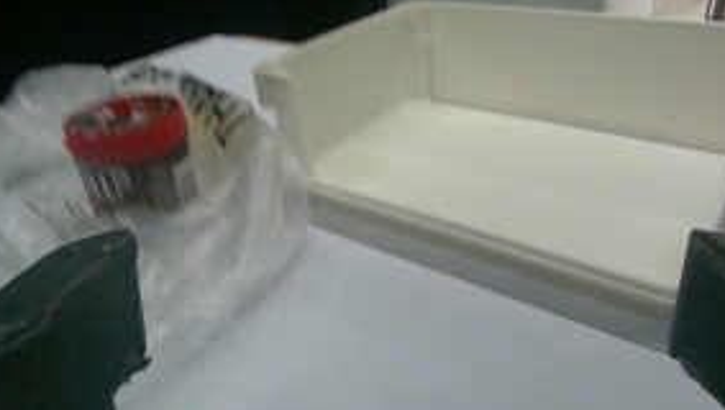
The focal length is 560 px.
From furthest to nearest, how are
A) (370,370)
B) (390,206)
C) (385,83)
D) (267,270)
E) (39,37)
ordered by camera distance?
(39,37), (385,83), (390,206), (267,270), (370,370)

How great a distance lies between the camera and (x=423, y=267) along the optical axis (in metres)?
0.29

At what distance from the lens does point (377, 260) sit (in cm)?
30.0

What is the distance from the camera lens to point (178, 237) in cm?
27.1

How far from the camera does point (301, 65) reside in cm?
37.0

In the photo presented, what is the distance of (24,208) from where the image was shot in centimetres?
34.6

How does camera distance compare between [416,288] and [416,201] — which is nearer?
[416,288]

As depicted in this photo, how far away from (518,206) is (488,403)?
14.6cm

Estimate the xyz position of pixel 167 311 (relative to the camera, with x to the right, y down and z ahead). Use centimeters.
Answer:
(-8.1, 4.5, 23.1)

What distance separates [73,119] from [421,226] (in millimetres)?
197

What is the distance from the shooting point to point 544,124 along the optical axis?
1.403 feet

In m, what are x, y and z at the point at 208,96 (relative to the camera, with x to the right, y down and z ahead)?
(-0.106, -0.075, 0.386)

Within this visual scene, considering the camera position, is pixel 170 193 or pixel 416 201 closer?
pixel 170 193

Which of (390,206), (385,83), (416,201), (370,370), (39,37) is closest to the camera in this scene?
(370,370)

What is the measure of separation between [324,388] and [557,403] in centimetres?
9.4

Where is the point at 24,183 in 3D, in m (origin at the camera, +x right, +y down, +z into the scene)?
(-0.237, -0.015, 0.387)

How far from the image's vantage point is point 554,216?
1.067 feet

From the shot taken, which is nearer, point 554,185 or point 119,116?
point 119,116

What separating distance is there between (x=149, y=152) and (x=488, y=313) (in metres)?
0.19

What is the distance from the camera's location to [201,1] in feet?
4.12

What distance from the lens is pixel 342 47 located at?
0.40 meters

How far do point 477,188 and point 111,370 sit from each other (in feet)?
0.99
